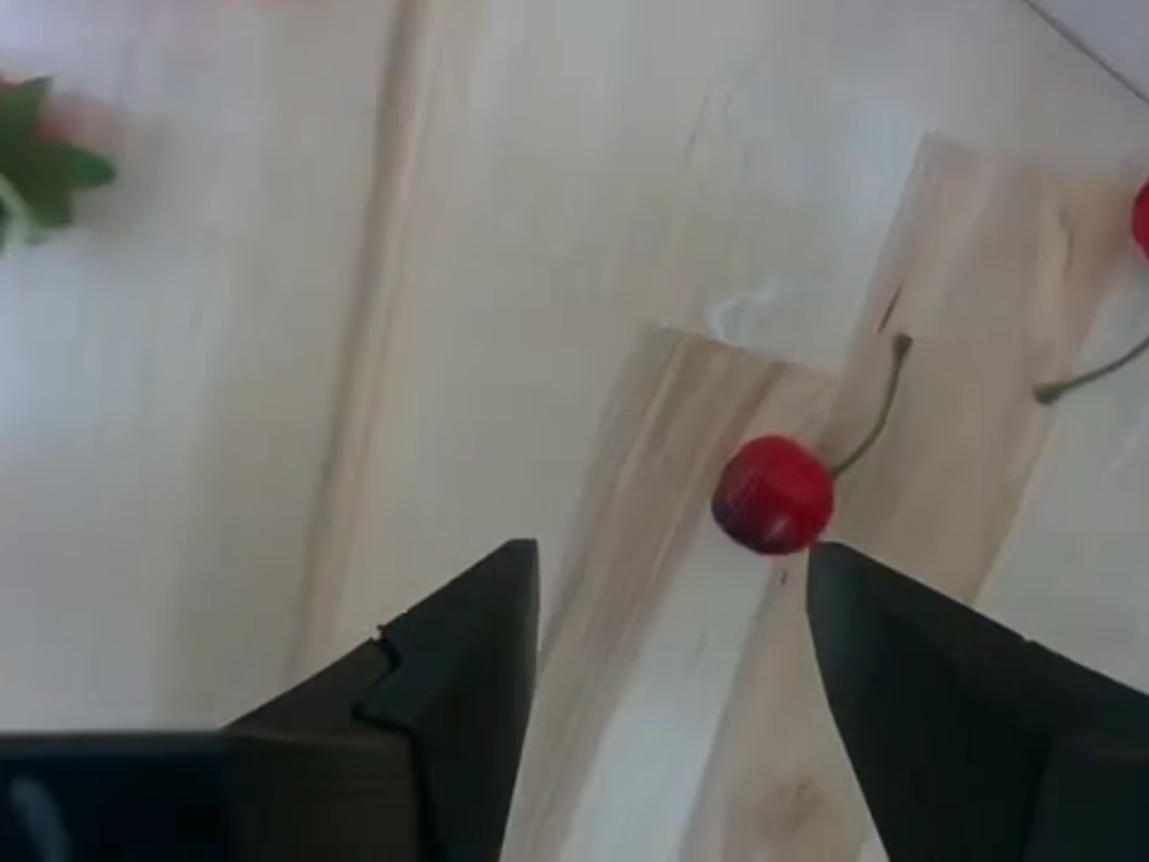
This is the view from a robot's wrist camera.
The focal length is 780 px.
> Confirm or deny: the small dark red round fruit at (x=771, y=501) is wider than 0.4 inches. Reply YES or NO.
YES
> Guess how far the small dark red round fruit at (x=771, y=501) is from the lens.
~0.147 metres
